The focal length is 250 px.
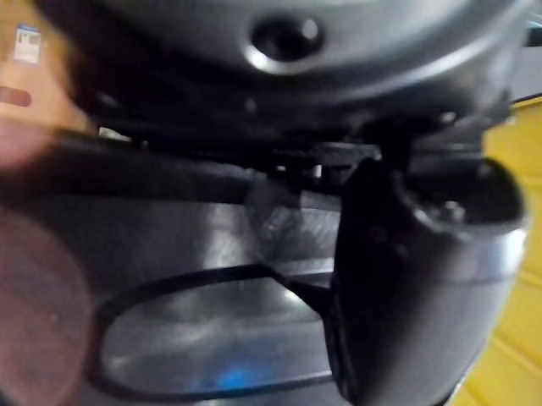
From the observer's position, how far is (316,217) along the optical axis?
0.093 m

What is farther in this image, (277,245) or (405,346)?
(277,245)

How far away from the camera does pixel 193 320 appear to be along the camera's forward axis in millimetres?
102

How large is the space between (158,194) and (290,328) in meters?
0.076

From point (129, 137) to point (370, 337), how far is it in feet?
0.254

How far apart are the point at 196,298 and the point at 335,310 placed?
0.178ft

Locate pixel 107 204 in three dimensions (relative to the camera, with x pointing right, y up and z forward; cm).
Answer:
(-5.2, 0.4, 7.5)

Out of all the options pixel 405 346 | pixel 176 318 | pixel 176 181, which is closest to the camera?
pixel 405 346

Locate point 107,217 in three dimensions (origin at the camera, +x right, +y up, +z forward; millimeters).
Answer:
(-53, 0, 76)

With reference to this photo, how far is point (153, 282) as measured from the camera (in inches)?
3.50

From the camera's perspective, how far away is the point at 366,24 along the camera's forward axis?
41 mm

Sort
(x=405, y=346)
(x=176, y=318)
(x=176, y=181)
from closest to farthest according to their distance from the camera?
(x=405, y=346) → (x=176, y=181) → (x=176, y=318)

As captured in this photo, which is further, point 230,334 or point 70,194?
point 230,334

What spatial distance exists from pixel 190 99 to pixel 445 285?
0.197 ft

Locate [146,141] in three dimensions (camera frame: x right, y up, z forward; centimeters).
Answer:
(-3.6, 2.0, 6.7)

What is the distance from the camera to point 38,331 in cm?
8.5

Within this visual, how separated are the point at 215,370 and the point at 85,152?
9.8cm

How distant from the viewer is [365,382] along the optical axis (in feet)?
0.214

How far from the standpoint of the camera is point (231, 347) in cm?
10.9

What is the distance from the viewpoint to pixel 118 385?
100mm

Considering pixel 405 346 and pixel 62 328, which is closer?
pixel 405 346

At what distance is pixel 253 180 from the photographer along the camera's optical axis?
82 mm

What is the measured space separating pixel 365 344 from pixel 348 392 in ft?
0.066
